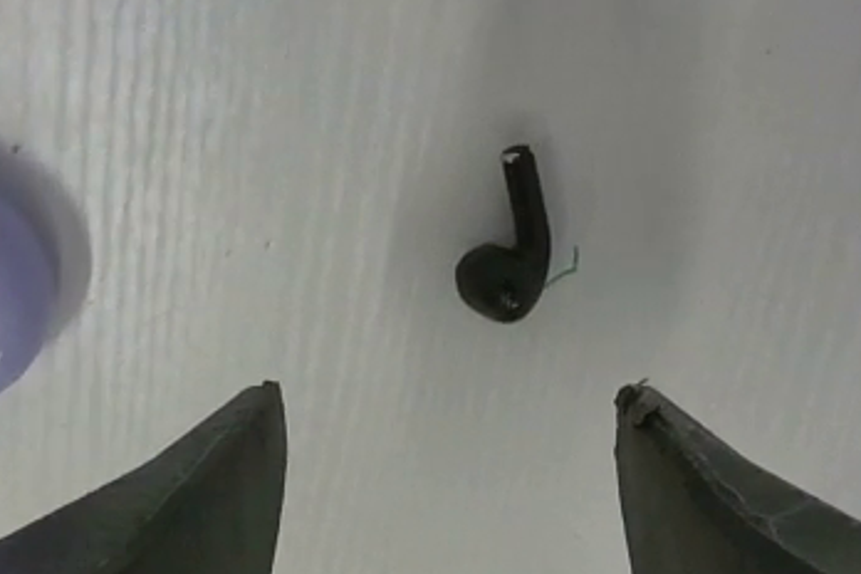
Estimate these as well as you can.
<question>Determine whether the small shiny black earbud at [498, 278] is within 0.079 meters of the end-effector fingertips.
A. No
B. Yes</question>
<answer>B</answer>
